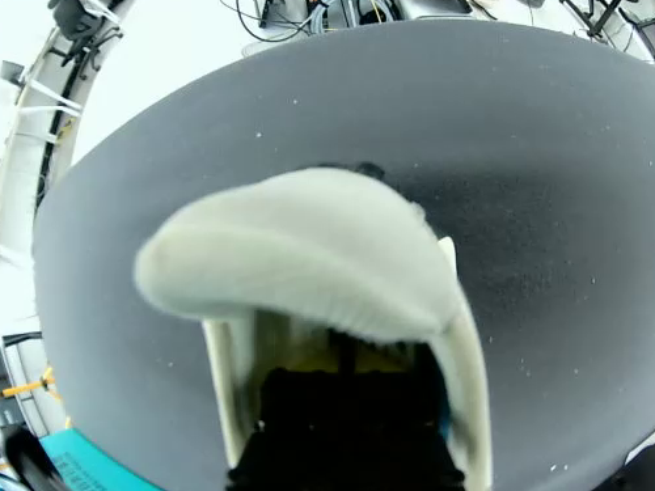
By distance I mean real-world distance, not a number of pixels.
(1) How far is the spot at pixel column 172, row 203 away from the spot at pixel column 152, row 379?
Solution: around 14.3 centimetres
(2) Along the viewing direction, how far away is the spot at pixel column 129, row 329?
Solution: around 18.3 centimetres
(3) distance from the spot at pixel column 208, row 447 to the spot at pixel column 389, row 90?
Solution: around 28.6 centimetres
